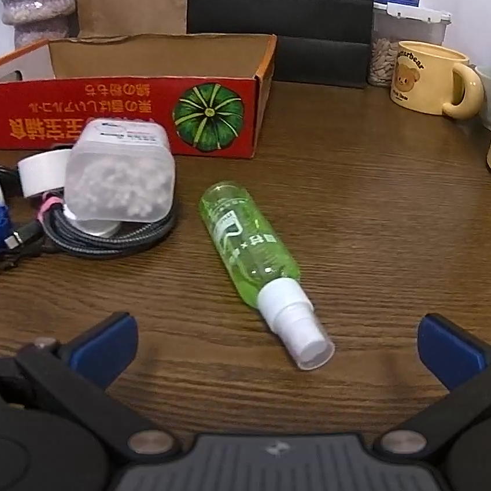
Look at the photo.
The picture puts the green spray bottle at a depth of 19.9 cm.
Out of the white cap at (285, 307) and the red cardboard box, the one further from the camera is the red cardboard box.
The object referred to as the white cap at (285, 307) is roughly 4.5 cm long.
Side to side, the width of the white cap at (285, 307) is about 1.8 cm.
